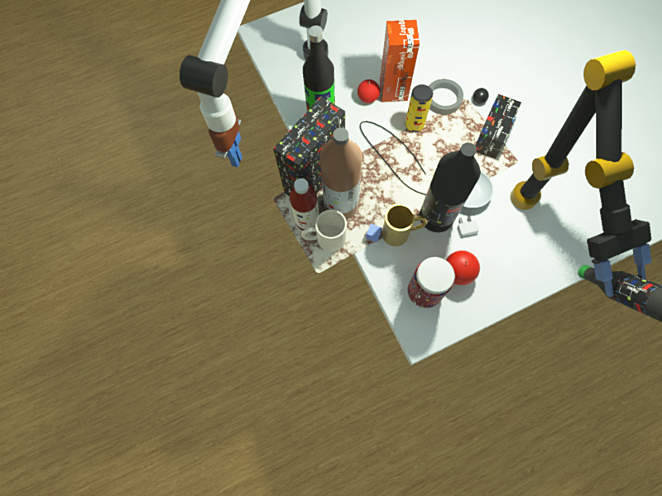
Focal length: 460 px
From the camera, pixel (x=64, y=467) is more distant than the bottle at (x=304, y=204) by 78 centimetres.
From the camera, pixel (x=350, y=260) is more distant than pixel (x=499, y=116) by 90 centimetres.
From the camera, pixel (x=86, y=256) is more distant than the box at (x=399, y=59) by 97 centimetres.
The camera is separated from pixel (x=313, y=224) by 113 centimetres.
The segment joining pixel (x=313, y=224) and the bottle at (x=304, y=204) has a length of 11 centimetres.
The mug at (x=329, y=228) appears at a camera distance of 115 centimetres.
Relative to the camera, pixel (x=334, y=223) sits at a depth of 114 centimetres.
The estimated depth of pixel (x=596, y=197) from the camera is 117 centimetres.
